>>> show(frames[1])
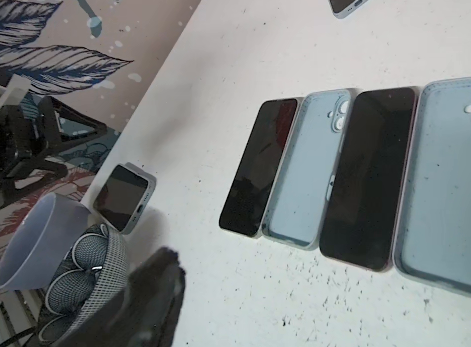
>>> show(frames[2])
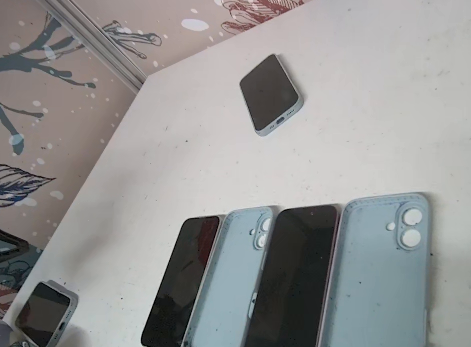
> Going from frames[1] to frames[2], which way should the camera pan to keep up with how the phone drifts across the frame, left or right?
left
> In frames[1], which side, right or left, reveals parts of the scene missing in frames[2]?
left
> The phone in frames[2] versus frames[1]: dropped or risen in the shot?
dropped
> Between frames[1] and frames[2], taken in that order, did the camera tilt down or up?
up
